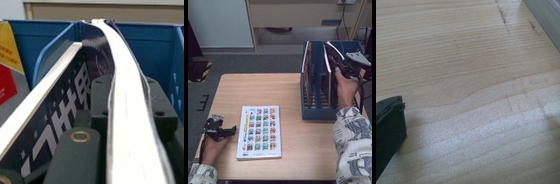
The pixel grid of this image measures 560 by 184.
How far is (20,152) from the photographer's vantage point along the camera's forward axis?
9.5cm

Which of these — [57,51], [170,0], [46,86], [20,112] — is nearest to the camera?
[20,112]

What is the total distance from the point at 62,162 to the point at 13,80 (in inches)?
7.12

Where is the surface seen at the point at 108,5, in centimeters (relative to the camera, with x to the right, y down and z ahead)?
(8.2, -43.3, 124.6)

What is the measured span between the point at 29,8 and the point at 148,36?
4.171ft

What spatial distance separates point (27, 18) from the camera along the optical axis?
4.505 feet

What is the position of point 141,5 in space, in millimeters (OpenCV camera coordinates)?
(240, -423, 1213)

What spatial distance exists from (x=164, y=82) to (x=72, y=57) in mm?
87

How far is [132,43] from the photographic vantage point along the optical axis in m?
0.205

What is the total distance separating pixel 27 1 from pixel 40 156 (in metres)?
1.330

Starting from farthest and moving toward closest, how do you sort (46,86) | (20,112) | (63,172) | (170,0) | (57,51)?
1. (170,0)
2. (57,51)
3. (46,86)
4. (20,112)
5. (63,172)

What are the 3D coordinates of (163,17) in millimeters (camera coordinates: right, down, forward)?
(351, -369, 1221)

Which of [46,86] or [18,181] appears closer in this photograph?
[18,181]

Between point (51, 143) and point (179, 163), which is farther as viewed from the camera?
point (51, 143)

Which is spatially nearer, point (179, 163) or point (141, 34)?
point (179, 163)

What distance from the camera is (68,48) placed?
0.190 metres

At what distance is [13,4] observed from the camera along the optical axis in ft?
4.368

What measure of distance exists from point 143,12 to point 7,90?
1.128m

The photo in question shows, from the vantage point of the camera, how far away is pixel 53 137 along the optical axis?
134 millimetres

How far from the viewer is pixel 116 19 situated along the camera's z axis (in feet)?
4.194

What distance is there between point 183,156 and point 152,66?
15.4 cm

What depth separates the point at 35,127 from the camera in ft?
0.402

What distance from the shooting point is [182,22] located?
1219mm
